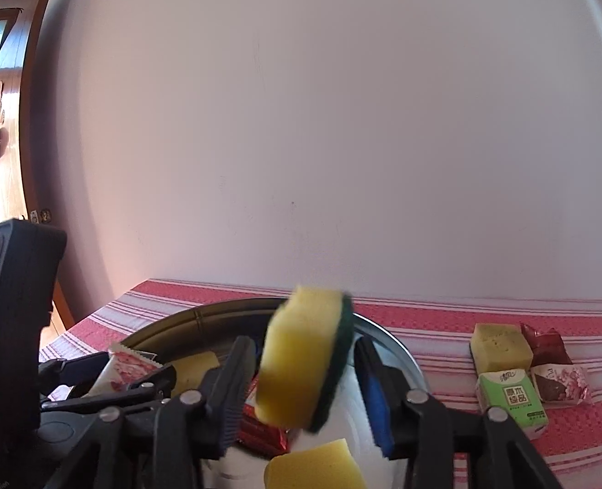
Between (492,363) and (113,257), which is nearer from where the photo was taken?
(492,363)

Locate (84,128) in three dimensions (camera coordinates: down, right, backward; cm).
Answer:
(-31.7, -55.6, -52.4)

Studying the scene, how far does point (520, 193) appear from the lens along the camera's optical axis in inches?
11.51

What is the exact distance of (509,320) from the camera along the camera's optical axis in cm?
28.6

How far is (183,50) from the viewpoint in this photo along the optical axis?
384 millimetres

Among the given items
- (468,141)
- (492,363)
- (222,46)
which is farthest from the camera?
(222,46)

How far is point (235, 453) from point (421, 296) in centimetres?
32.8

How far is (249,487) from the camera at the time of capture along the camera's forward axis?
0.446ft

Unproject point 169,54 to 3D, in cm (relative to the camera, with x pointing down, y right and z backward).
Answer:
(-36.1, -24.1, -39.4)

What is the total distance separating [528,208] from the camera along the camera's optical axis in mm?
292

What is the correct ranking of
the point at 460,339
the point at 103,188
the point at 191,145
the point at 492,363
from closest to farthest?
the point at 492,363 → the point at 460,339 → the point at 191,145 → the point at 103,188

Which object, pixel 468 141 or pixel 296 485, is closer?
pixel 296 485

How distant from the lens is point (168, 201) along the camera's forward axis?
491 millimetres

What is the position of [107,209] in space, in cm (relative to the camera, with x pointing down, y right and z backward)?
(-9.6, -46.8, -56.6)

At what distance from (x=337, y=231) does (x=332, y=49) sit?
0.873ft

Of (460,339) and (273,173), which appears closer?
(460,339)

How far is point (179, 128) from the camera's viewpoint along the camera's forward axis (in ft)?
1.429

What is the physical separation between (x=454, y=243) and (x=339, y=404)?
0.876ft

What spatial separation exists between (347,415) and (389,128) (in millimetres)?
330

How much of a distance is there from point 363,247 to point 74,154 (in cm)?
77.9

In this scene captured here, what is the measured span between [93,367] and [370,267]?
36.2cm

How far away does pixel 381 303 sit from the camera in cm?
38.0

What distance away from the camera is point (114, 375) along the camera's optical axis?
0.445 ft
